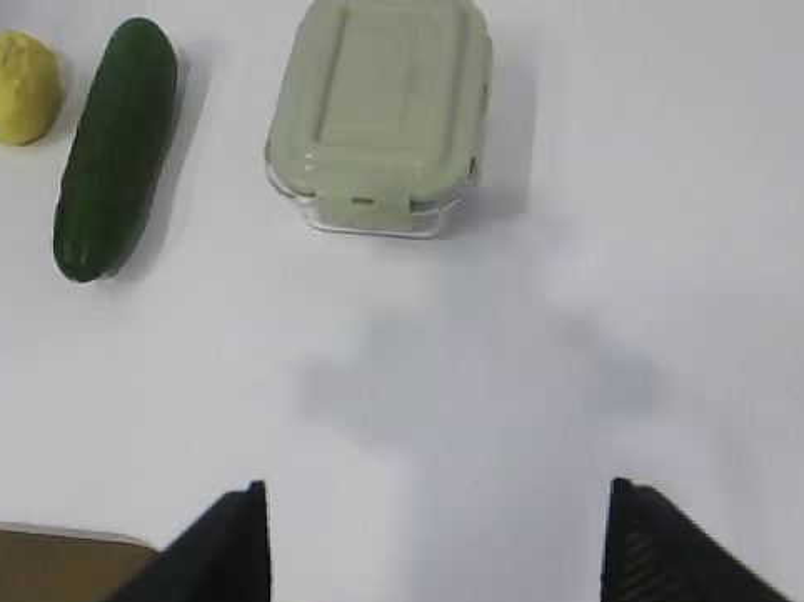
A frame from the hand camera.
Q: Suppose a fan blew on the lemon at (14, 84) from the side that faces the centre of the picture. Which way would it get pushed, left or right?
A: left
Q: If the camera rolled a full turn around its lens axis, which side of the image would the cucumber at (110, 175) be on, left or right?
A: left
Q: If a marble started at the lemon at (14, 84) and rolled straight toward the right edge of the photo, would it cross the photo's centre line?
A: yes
